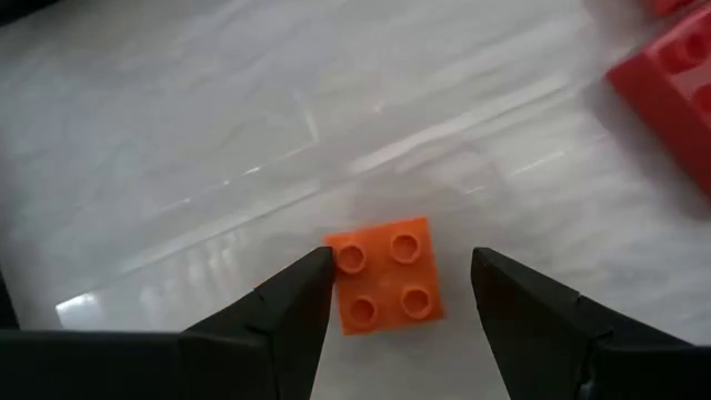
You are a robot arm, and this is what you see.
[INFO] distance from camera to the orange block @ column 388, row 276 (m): 0.104
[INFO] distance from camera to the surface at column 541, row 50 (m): 0.123
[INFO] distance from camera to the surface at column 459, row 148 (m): 0.125
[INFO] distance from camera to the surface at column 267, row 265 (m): 0.131
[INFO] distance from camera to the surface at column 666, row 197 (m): 0.119
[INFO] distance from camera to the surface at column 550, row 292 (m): 0.073
